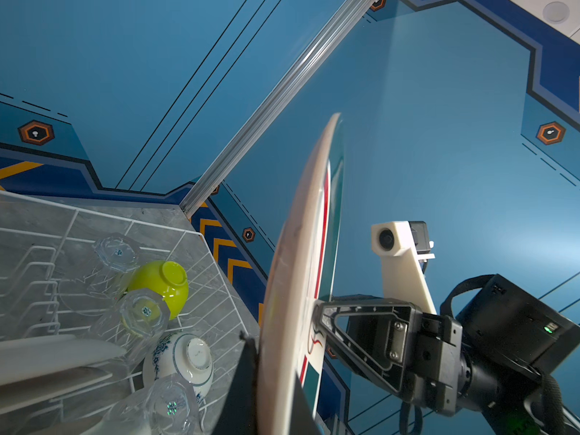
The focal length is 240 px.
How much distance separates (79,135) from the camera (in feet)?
1.33

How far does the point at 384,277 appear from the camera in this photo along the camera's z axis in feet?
0.88

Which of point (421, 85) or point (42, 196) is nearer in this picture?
point (42, 196)

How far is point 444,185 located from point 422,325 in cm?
50.3

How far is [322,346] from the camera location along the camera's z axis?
0.687 feet

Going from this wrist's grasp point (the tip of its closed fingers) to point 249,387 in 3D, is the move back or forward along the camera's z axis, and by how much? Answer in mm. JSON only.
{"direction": "back", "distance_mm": 26}

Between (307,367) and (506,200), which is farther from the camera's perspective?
(506,200)

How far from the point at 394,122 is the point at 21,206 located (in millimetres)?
806

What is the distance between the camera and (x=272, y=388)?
0.06 metres

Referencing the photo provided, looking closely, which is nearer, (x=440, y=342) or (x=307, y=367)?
(x=307, y=367)

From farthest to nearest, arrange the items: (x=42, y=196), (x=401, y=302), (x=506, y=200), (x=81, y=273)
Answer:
(x=506, y=200) → (x=42, y=196) → (x=81, y=273) → (x=401, y=302)

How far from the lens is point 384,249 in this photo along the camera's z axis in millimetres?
260

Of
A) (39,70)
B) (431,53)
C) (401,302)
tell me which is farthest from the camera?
(431,53)

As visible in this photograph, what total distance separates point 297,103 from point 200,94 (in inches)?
11.81

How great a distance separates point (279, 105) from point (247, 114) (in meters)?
0.10

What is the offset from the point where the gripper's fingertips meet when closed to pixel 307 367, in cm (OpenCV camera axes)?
(2.3, 5.0, 8.4)

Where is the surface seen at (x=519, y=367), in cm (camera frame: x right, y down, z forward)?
(19.0, 11.7, 22.8)

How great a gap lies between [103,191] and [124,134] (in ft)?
0.51

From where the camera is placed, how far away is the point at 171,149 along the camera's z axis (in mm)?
595

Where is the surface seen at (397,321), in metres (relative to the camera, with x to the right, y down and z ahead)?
(0.090, 0.083, 0.220)

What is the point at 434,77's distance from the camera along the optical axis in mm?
629

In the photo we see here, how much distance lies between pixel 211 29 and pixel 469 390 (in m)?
0.61

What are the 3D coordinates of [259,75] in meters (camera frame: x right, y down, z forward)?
(-0.084, -0.348, 0.625)

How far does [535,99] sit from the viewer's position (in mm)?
577

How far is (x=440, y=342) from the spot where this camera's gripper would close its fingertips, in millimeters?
171

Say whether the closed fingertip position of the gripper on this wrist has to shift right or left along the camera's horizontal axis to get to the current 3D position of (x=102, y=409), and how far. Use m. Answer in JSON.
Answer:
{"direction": "left", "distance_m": 0.231}

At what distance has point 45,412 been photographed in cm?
25.3
